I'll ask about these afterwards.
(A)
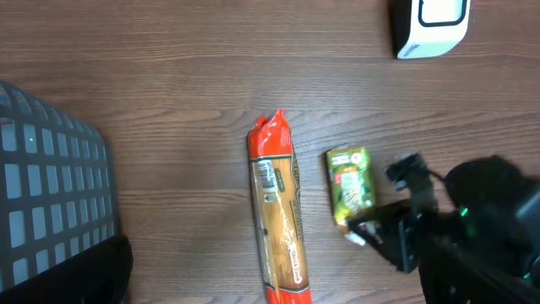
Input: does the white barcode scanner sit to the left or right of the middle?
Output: right
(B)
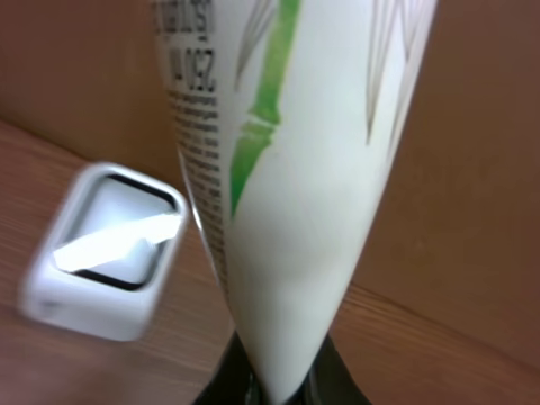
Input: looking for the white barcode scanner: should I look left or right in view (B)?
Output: left
